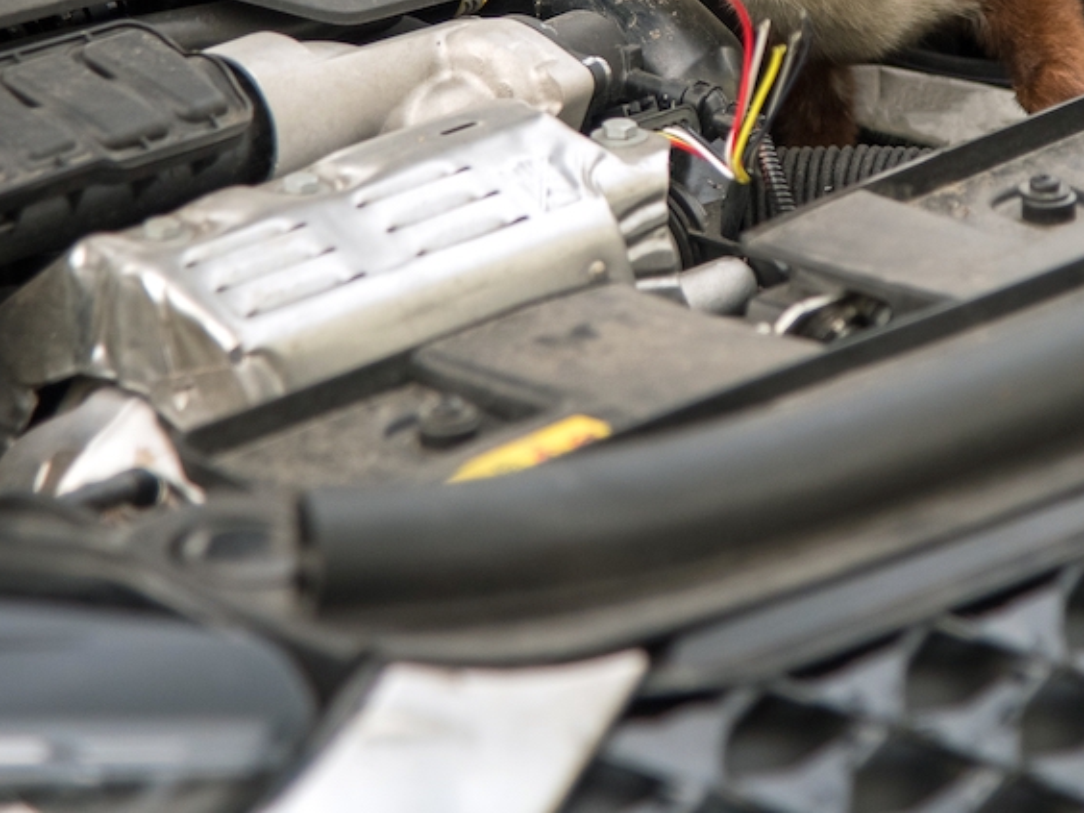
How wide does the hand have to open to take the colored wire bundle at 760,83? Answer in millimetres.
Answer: 20 millimetres
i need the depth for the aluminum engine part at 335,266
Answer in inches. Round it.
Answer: 44 inches
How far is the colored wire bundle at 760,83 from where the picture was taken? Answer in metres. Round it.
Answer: 1.36 metres
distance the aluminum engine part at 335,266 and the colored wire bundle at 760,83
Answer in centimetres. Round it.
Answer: 30 centimetres
